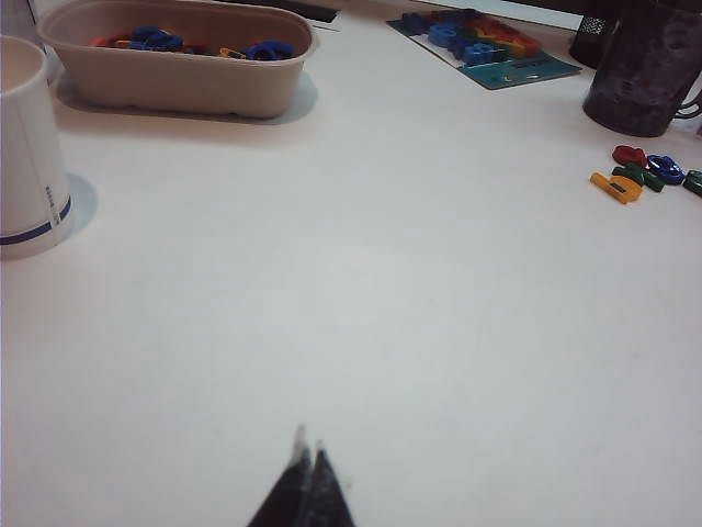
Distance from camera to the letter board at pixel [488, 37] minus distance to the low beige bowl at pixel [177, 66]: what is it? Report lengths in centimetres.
19.3 cm behind.
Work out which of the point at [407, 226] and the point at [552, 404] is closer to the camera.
Going with the point at [552, 404].
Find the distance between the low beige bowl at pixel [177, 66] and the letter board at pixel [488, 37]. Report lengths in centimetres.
33.5 cm
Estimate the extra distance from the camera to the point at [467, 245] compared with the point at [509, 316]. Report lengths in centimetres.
3.8 cm, approximately.
